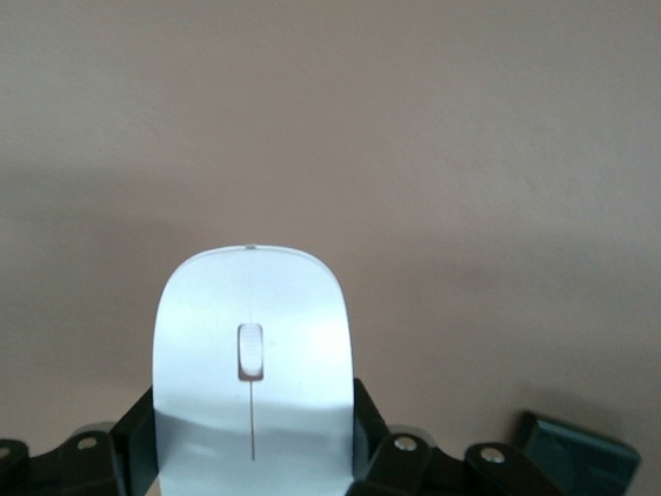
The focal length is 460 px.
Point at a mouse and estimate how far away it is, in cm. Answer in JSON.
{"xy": [252, 362], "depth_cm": 12.4}
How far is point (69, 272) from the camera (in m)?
0.297
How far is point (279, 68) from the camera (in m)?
0.275
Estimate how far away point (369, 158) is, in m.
0.280
